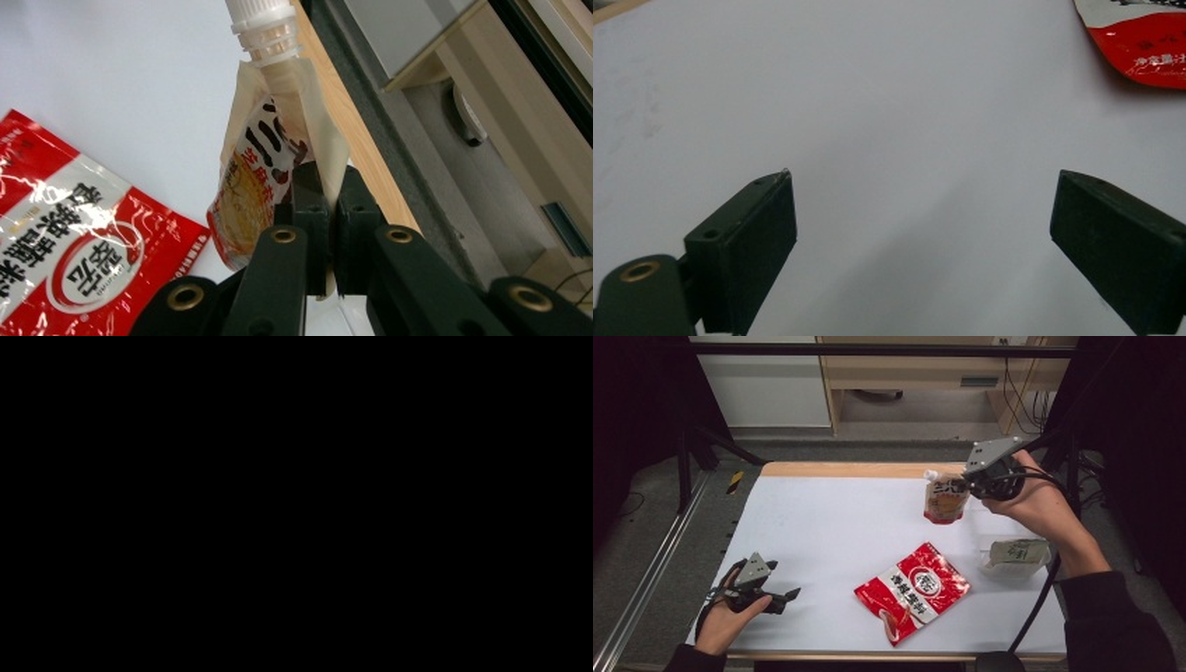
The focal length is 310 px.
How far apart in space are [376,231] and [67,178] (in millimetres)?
321

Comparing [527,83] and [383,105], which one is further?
[383,105]

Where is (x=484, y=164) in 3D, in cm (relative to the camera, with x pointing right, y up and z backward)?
(108.7, 1.8, -173.9)

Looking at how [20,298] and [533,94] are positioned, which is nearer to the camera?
[20,298]

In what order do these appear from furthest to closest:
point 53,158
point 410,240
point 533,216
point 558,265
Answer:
point 533,216 > point 558,265 > point 53,158 > point 410,240

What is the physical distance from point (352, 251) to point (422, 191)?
4.847 feet

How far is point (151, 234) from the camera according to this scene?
305 millimetres

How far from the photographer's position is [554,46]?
3.054 feet

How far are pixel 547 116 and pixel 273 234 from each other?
4.566ft

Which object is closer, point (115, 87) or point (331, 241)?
point (331, 241)

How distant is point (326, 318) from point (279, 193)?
0.282m

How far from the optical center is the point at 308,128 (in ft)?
0.295

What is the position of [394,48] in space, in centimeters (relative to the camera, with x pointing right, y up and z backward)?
(48.5, 58.3, -148.0)

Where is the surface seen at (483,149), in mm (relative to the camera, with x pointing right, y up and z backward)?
(1116, 110, -1799)

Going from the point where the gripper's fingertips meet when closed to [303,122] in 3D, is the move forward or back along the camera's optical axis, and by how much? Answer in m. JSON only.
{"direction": "back", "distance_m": 0.019}

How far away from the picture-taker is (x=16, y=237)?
25.6 cm

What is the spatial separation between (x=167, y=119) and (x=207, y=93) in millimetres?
69

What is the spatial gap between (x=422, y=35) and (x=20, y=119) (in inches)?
57.70

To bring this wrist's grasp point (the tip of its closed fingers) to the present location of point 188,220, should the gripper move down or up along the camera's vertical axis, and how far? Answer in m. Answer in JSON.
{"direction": "down", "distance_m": 0.049}

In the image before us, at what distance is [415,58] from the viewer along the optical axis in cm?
142.6

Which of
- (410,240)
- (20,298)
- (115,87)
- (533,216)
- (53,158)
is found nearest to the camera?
(410,240)

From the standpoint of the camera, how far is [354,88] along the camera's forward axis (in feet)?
4.977

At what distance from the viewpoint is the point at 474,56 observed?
1239 mm

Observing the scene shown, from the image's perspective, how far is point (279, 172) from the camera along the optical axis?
125 millimetres

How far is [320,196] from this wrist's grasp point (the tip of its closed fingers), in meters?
0.028

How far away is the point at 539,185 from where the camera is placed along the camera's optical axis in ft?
3.829

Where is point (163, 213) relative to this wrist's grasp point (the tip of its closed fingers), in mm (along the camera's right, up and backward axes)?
(-149, -42, -207)
